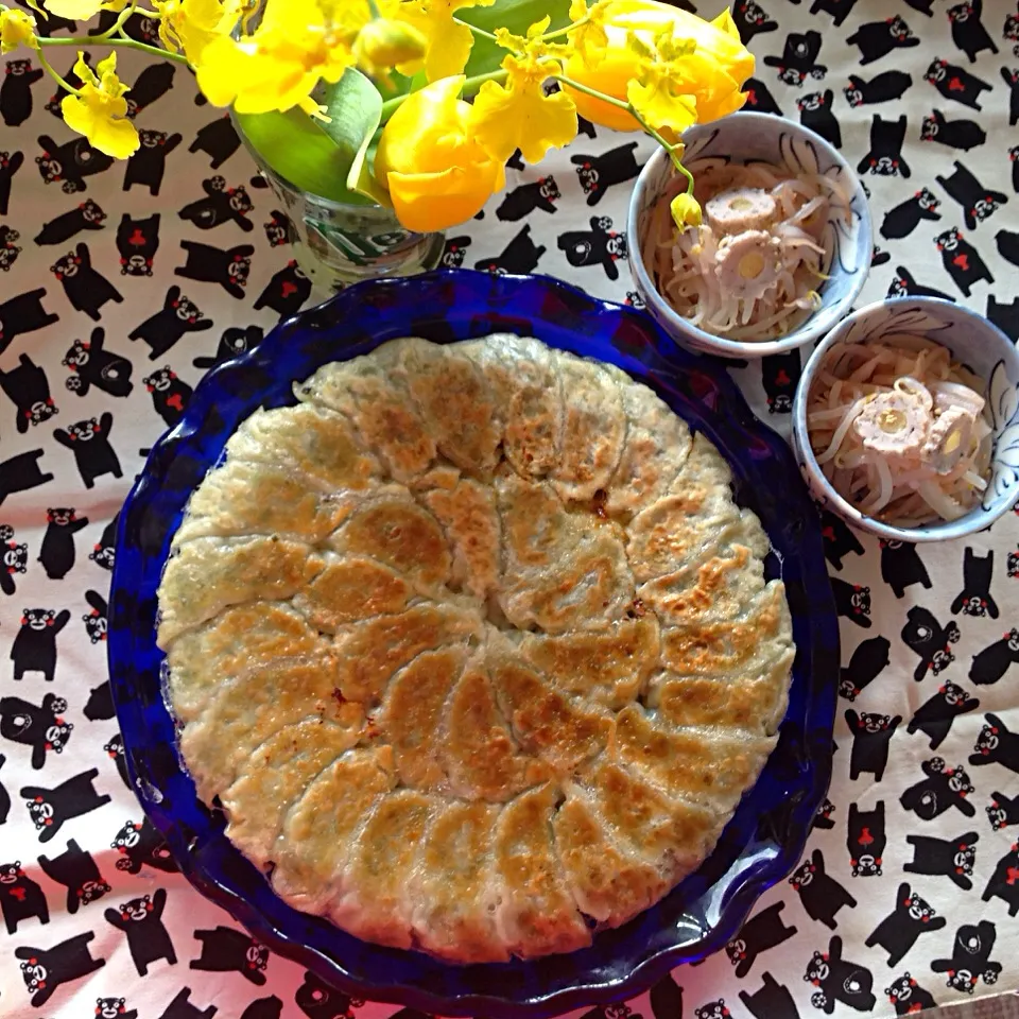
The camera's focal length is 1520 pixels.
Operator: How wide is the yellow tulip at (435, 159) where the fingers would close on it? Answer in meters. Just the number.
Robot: 0.042
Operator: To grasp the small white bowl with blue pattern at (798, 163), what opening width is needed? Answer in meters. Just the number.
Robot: 0.108
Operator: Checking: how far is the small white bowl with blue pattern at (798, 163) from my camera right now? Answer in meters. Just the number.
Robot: 0.673
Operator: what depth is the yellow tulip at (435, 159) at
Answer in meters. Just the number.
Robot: 0.497
